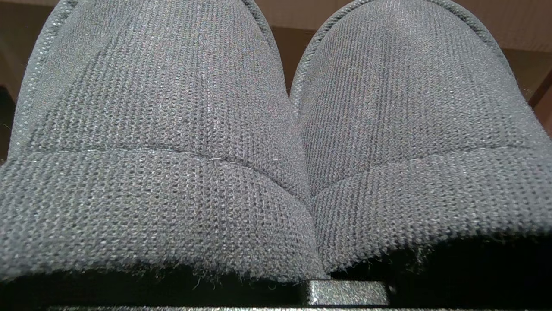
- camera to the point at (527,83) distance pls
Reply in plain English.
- Relative to the camera, the point at (527,83) sits at a depth of 57.5 centimeters.
